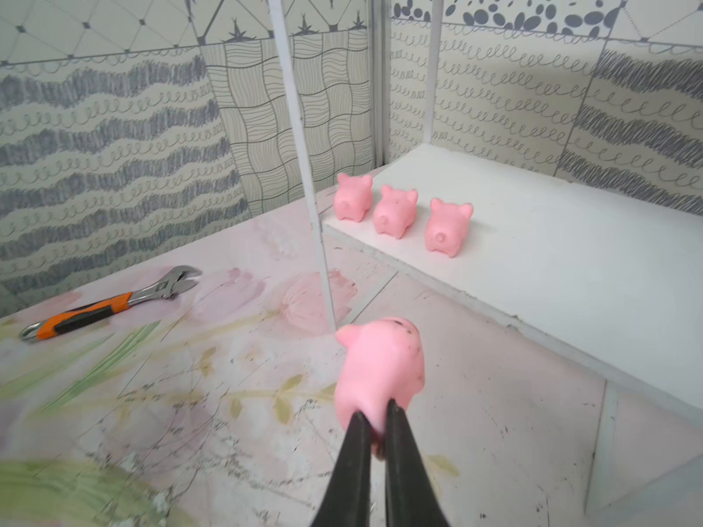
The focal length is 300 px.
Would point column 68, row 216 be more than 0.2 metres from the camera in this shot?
yes

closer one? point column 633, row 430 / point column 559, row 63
point column 633, row 430

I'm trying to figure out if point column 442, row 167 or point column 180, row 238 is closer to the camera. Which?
point column 442, row 167

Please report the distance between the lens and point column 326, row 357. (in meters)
approximately 0.355 metres

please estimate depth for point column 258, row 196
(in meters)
approximately 0.615 metres

